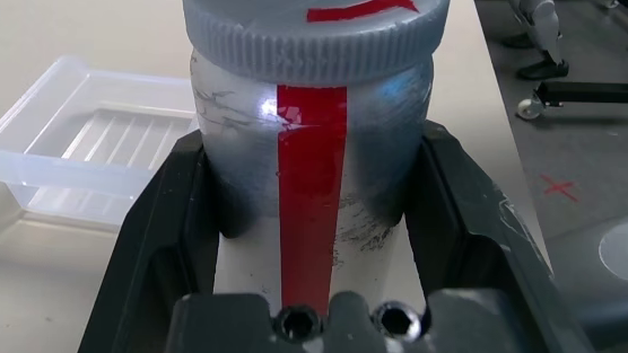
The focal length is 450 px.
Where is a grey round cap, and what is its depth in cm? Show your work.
Location: (298, 9)
Edge pixels: (184, 10), (446, 10)
Apparent size = 446 - 184 = 262 px
Actual size ~ 4.6 cm
Depth = focal length * actual size / apparent size = 450 * 4.6 / 262 = 7.9 cm
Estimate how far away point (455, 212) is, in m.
0.082
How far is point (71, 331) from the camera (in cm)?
18.2
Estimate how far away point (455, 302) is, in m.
0.063
